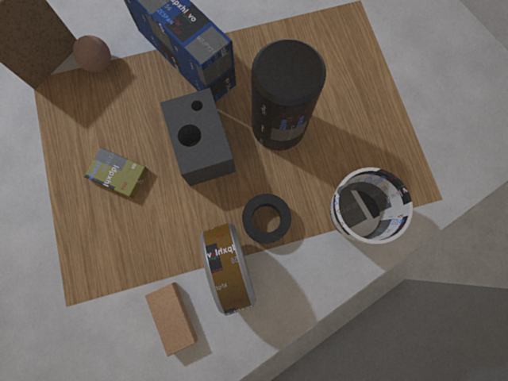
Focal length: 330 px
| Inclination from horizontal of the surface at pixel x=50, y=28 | 90° |
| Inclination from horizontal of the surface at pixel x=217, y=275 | 6° |
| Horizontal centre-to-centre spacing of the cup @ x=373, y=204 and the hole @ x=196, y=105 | 21.0 cm |
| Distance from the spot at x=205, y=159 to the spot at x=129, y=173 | 9.8 cm |
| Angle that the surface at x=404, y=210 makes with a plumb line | 4° |
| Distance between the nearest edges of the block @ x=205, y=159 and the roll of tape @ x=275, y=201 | 4.0 cm |
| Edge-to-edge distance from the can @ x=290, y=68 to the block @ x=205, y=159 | 3.4 cm |
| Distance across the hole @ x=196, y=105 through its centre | 1.3 cm |
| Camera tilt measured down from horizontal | 77° |
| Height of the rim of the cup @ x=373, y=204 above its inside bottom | 5.6 cm |
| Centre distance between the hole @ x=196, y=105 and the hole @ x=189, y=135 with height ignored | 3.5 cm |
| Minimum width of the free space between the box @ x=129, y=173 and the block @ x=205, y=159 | 4.0 cm |
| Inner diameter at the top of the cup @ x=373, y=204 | 6.9 cm |
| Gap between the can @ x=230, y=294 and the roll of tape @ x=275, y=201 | 0.9 cm |
